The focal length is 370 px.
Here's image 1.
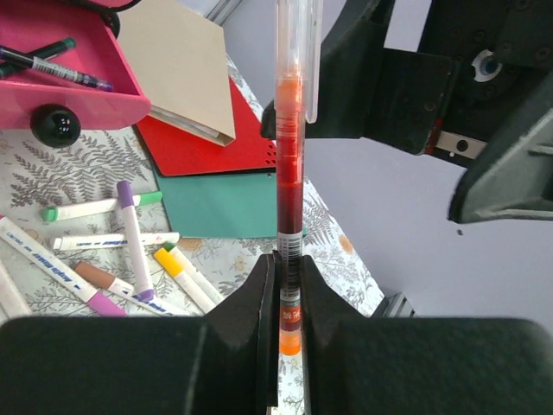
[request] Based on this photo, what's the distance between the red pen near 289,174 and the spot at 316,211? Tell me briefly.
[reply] Roughly 0.567 m.
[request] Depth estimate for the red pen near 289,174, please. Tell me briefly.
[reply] Roughly 0.129 m.
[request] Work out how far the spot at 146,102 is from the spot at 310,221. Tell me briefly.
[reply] Just about 0.384 m.
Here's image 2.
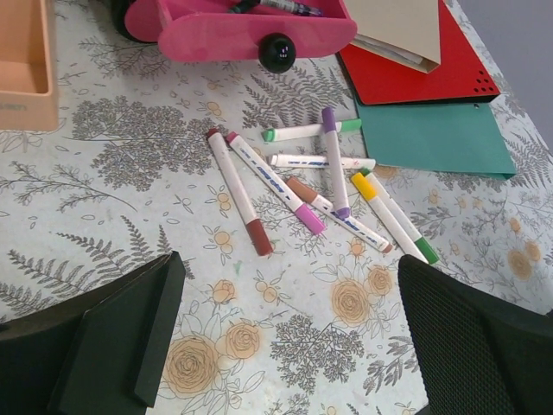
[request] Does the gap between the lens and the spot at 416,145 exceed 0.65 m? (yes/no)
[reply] No
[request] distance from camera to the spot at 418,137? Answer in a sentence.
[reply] That's 0.453 m.
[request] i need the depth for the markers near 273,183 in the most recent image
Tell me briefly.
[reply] Looks like 0.340 m.
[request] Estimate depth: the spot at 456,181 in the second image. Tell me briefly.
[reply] Depth: 0.459 m.
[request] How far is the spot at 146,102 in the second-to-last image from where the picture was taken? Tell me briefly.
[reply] Estimated at 0.327 m.
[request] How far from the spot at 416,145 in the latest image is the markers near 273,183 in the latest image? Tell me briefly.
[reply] Around 0.210 m, point to point.
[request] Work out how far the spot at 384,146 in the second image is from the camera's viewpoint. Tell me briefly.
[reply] About 0.424 m from the camera.
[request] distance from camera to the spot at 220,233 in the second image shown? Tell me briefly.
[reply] 0.310 m or so.
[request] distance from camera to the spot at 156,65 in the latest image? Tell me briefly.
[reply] About 0.353 m.
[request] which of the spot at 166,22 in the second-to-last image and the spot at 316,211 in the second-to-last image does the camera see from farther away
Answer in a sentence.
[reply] The spot at 316,211 in the second-to-last image is the farther one.
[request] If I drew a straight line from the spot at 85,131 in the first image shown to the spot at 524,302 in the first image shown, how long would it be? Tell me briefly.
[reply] Around 0.756 m.
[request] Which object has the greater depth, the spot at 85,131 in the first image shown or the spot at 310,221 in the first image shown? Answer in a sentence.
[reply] That's the spot at 310,221 in the first image shown.
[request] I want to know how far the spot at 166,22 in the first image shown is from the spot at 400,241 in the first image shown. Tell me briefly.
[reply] Estimated: 0.582 m.
